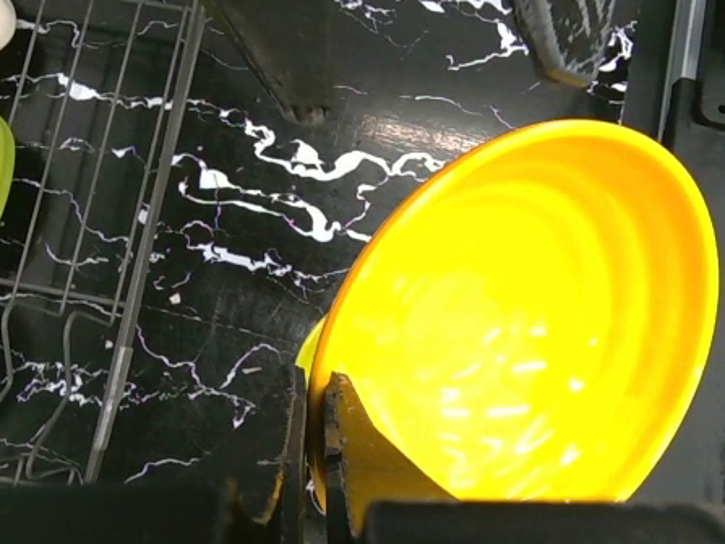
How far from the orange bowl near x=523, y=330 is the spot at pixel x=566, y=398?
Answer:
2.4 cm
Does the camera see the orange bowl near x=523, y=330 at a greater distance than the spot at pixel x=339, y=15?
Answer:
no
Looking at this photo, what's the depth of the dish rack near x=68, y=137?
Answer:
40.1 cm
What depth would a depth sensor at the camera report for the spot at pixel x=177, y=223?
Answer:
39.6 cm
Report the depth value at the spot at pixel x=566, y=398.
Answer:
18.2 cm
